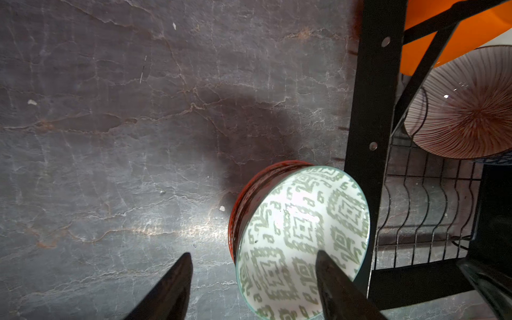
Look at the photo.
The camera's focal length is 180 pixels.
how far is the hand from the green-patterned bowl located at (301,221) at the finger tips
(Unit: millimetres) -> About 103 millimetres
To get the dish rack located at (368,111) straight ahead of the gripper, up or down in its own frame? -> Up
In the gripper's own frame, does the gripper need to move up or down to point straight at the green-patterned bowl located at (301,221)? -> Down
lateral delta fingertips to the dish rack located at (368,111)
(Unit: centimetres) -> 11.9 centimetres right
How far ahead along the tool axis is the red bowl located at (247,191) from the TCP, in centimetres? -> About 6.2 centimetres
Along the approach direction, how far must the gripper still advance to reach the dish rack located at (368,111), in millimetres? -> About 125 millimetres
